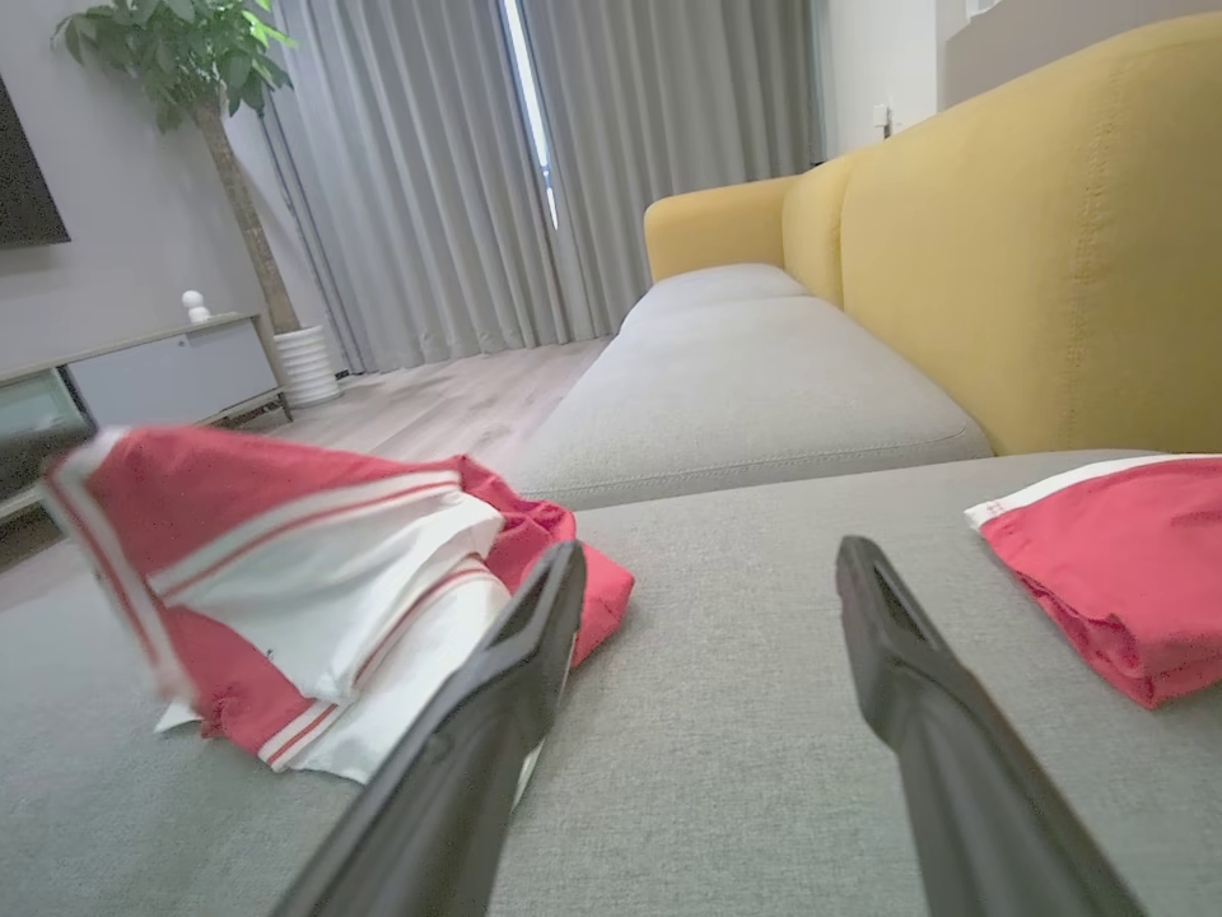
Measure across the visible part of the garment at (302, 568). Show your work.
True size ≈ 15.0 cm
Opposite edges: (280, 770), (316, 448)
Apparent size = √((316 − 280)² + (770 − 448)²) = 324 px
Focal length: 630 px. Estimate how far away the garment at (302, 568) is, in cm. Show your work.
Distance from the camera = focal length × true size / apparent size = 630 × 15.0 / 324 = 29.2 cm
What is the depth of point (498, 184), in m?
3.369
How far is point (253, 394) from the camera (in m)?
2.613
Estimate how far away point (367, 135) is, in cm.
327.8
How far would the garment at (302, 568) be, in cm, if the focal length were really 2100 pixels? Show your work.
Distance from the camera = focal length × true size / apparent size = 2100 × 15.0 / 324 = 97.2 cm
